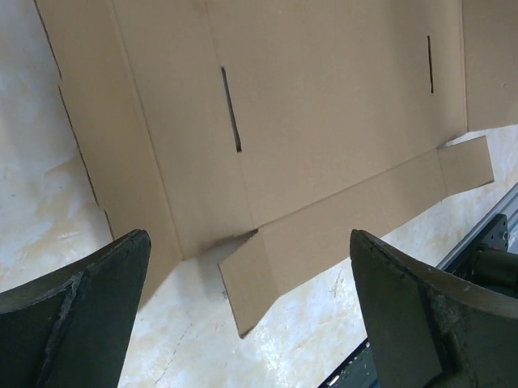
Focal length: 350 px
What is the distance between the camera and the cardboard @ (x=265, y=112)?
a) 5.1 inches b) 10.4 inches
b
How far laterally do the gripper fingers have to travel to be aligned with the cardboard @ (x=265, y=112)?
0.5 inches right
